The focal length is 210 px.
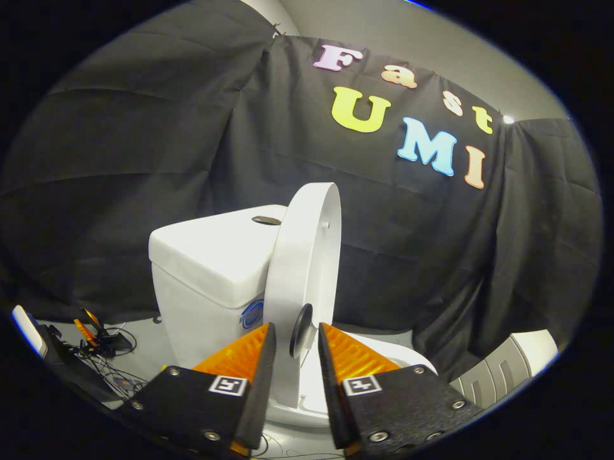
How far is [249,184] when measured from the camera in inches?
38.80

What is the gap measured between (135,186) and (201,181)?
1.159 feet

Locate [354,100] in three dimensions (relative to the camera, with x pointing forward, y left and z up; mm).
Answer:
(960, -275, 853)

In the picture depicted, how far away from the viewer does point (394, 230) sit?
101.4 centimetres

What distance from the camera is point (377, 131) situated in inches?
38.33

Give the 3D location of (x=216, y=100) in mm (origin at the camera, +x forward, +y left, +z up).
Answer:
(795, 451, 764)

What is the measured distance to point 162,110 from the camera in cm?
56.0

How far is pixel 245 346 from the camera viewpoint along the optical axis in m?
0.101

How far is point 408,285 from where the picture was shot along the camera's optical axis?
3.428 feet

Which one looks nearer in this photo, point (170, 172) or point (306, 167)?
point (170, 172)

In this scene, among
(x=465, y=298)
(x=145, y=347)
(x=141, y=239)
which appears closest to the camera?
(x=145, y=347)

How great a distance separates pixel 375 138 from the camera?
977 millimetres

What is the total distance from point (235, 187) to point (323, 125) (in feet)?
1.910

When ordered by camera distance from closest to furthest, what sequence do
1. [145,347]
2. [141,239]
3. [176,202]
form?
[145,347] → [141,239] → [176,202]

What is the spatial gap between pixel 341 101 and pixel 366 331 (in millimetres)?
1517

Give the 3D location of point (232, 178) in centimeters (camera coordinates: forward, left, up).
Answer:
(96.8, 36.8, 29.7)

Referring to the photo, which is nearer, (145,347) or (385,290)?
(145,347)

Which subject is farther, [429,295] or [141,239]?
[429,295]

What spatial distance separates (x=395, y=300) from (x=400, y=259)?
0.281 m

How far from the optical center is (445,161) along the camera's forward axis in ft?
3.190

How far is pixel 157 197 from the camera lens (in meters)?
0.701

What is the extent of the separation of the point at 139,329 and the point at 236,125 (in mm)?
1163

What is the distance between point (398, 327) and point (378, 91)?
1.677m
